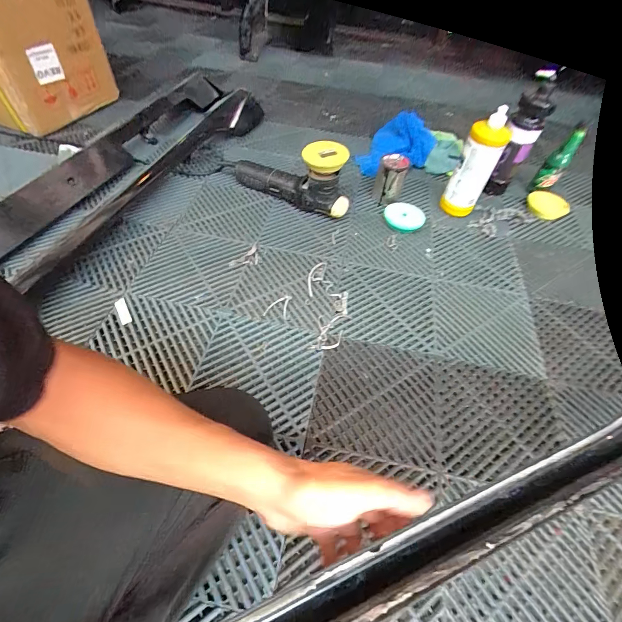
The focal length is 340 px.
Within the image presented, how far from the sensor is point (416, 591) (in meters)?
0.216

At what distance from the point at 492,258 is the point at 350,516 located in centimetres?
71.6

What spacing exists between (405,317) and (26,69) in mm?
1127

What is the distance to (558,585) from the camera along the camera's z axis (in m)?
0.419

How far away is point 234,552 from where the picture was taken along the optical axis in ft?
1.365

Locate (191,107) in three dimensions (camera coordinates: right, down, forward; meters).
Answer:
(-0.408, -0.693, 1.141)

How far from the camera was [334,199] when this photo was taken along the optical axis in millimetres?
811

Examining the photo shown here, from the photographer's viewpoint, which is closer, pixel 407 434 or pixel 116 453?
pixel 116 453

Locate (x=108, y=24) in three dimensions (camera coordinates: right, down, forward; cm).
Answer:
(-104.3, -147.7, 173.2)

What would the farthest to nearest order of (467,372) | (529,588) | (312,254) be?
(312,254)
(467,372)
(529,588)

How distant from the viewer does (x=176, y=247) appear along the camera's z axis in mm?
734

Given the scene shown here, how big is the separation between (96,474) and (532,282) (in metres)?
0.836

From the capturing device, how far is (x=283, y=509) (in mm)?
258

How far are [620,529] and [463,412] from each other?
0.773 ft

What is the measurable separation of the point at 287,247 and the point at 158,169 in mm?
442

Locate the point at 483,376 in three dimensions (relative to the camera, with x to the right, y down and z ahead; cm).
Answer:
(30.3, 11.5, 59.0)

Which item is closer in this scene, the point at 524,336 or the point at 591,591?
the point at 591,591

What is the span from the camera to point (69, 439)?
0.286m

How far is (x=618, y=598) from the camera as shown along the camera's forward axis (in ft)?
1.348

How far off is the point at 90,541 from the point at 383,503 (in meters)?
0.274

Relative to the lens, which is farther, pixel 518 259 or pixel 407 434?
pixel 518 259

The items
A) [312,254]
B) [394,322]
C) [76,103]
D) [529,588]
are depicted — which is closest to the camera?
[529,588]

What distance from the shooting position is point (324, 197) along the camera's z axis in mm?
803
